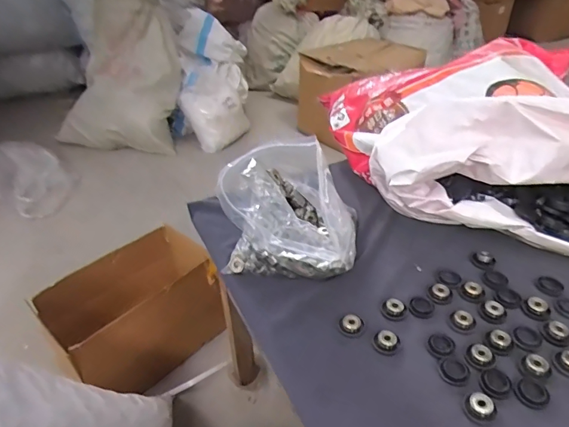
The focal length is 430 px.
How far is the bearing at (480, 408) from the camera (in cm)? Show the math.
Opposite edges: (465, 407), (495, 407)
True size ≈ 3.2 cm
Apparent size = 495 - 465 = 30 px
Depth = focal length · true size / apparent size = 430 · 3.2 / 30 = 45.9 cm
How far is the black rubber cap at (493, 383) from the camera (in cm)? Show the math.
Opposite edges: (480, 383), (511, 383)
True size ≈ 3.3 cm
Apparent size = 511 - 480 = 31 px
Depth = focal length · true size / apparent size = 430 · 3.3 / 31 = 45.8 cm
